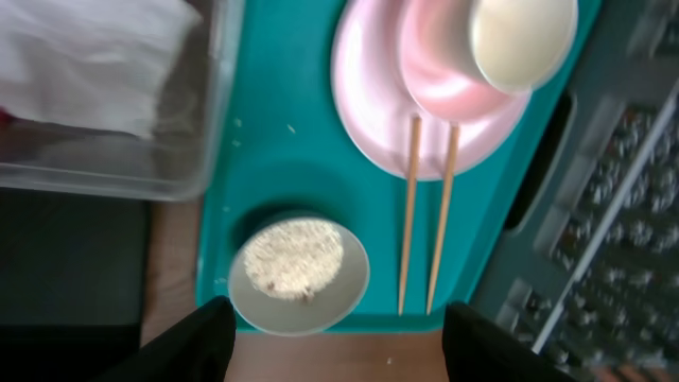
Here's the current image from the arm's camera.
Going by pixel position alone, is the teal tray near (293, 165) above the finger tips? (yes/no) yes
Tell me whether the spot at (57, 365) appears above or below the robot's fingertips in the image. below
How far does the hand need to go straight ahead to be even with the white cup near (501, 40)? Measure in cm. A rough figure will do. 21
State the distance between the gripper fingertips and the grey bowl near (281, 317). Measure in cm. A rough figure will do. 25
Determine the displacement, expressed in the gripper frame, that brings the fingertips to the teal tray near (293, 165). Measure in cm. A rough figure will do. left by 4, down by 4 and forward by 21
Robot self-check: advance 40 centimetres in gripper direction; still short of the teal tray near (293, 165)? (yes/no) no
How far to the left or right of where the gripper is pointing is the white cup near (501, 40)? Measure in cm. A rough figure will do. right by 12
